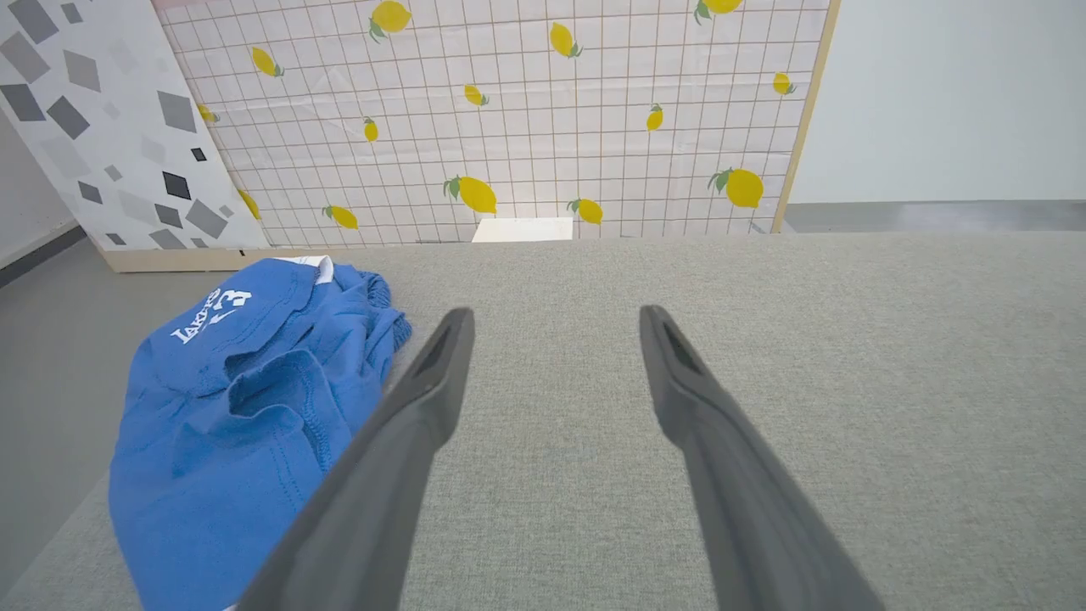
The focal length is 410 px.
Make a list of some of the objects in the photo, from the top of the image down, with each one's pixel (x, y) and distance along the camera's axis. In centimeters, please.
lemon print panel: [561, 37]; 75.3 cm
lemon print panel: [262, 60]; 80.8 cm
white diamond-patterned panel: [97, 93]; 86.2 cm
lemon print panel: [743, 187]; 89.1 cm
lemon print panel: [478, 195]; 95.7 cm
lemon print panel: [589, 210]; 95.5 cm
lemon print panel: [344, 217]; 102.1 cm
blue cloth garment: [237, 408]; 23.4 cm

